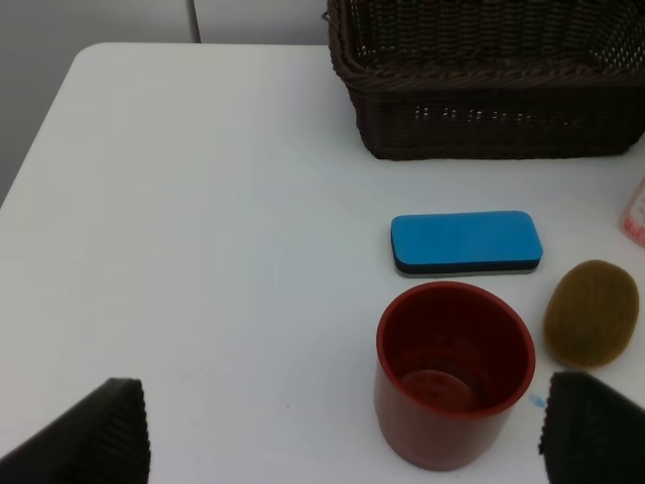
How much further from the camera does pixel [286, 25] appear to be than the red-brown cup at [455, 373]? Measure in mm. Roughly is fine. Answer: 305 millimetres
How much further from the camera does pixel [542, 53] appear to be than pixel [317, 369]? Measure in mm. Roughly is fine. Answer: 232 millimetres
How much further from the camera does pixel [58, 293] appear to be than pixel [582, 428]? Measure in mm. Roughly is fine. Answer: 355 millimetres
